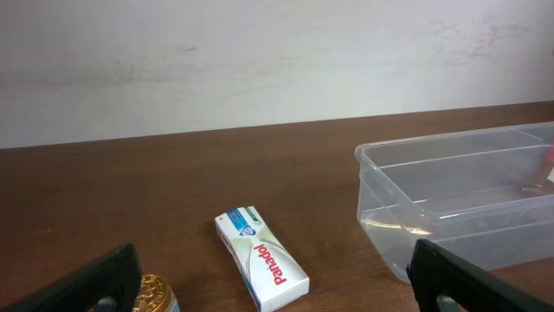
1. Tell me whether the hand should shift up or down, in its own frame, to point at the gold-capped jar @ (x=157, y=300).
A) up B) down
B
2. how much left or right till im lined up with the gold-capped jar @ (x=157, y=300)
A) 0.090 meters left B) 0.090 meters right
A
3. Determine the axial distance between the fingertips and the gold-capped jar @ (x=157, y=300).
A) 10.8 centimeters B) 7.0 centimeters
B
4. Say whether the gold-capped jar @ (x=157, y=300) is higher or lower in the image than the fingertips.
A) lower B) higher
A
